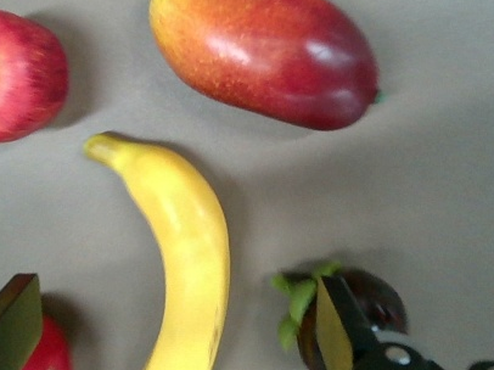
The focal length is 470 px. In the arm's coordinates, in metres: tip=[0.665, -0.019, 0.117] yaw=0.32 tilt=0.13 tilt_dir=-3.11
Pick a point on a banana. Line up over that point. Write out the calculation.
Banana: at (173, 195)
Going straight down, the gripper lands at: (208, 233)
Error right in the image ≈ -0.019 m
Error up in the image ≈ 0.019 m
Image right, in the arm's axes = (cos(yaw), sin(yaw)) = (cos(0.32), sin(0.32)) = (0.949, 0.315)
Image up, in the arm's axes = (-sin(yaw), cos(yaw)) = (-0.315, 0.949)
Move = error right × image right + error up × image up = -0.019 × (0.949, 0.315) + 0.019 × (-0.315, 0.949) = (-0.024, 0.012) m
Target = tip + move = (0.665, -0.019) + (-0.024, 0.012) = (0.641, -0.007) m
Length of the move = √((-0.024)² + 0.012²) = 0.027 m
Lined up before moving (within 0.02 m)? 0.027 ≥ 0.02, so no
